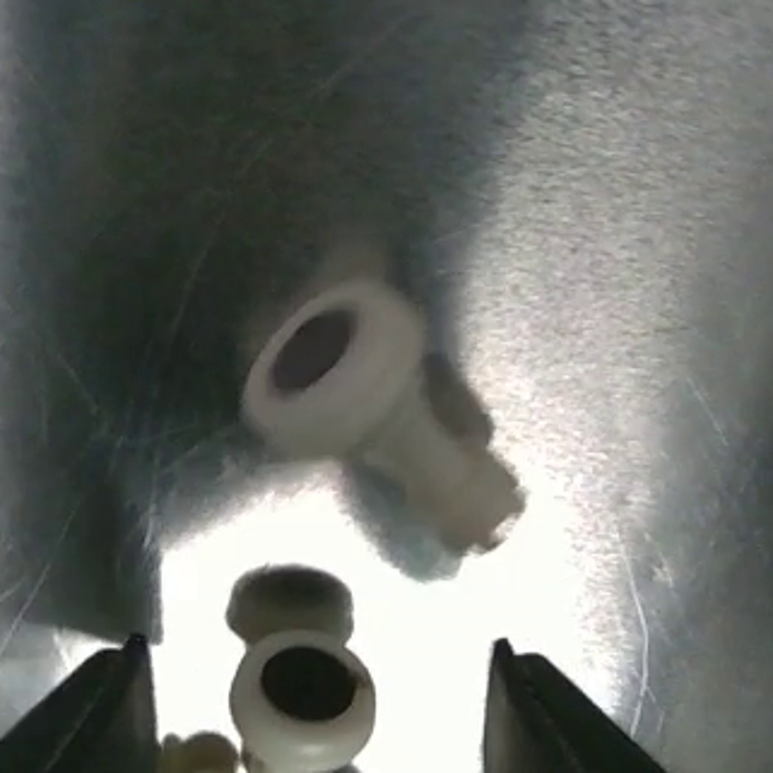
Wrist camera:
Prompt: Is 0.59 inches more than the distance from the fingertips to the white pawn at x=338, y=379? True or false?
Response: False.

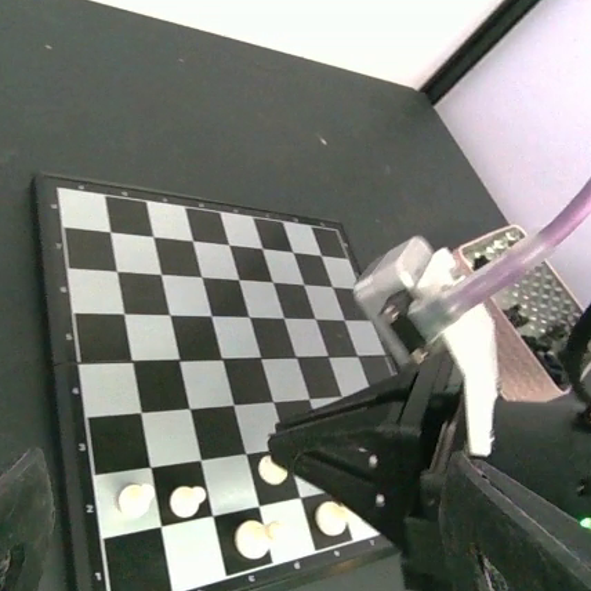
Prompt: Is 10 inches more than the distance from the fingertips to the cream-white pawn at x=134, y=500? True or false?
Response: True.

